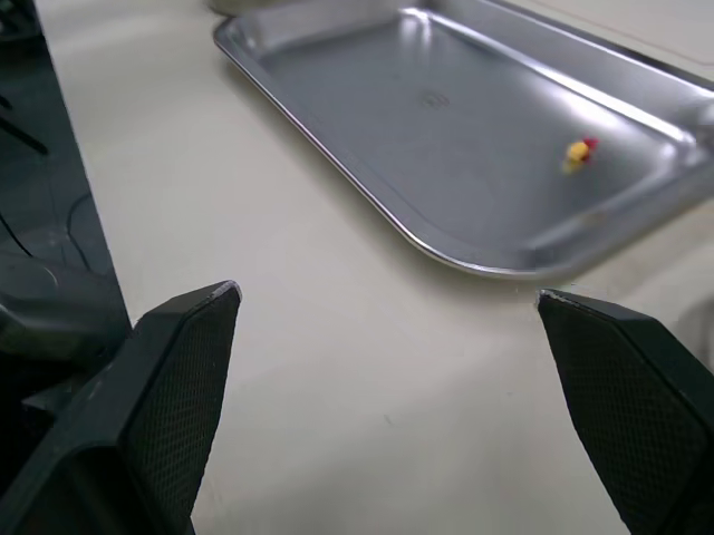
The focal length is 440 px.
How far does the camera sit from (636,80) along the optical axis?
10.37 inches

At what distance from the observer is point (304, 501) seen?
122 mm

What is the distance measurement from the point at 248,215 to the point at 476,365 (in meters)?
0.127

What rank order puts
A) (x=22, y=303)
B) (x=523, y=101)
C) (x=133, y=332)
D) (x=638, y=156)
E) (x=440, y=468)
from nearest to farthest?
(x=133, y=332) → (x=440, y=468) → (x=638, y=156) → (x=523, y=101) → (x=22, y=303)

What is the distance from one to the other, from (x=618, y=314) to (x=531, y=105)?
0.770 feet

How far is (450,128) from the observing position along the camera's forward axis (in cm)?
25.8

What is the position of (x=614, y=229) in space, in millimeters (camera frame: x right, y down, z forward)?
(97, -15, 164)

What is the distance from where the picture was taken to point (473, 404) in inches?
5.52

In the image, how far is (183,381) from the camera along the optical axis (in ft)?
0.227

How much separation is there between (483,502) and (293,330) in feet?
0.284

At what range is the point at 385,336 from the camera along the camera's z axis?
162 mm

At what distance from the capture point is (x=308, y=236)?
0.200 m

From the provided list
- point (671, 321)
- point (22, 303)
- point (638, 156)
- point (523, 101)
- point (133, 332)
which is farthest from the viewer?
point (22, 303)

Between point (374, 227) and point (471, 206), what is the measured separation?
49 millimetres

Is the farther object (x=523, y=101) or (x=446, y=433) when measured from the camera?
(x=523, y=101)

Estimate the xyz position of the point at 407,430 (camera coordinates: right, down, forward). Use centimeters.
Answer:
(1.5, 5.1, 13.7)

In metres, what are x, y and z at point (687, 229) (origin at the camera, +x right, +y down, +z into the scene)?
(0.145, -0.017, 0.191)

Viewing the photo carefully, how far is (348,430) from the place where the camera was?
5.44 inches

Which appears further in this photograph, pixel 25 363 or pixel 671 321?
pixel 25 363

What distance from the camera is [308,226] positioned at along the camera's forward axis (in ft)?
0.671

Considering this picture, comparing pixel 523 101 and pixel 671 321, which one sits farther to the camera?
pixel 523 101

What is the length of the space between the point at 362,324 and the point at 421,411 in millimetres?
40

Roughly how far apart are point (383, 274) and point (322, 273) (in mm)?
25
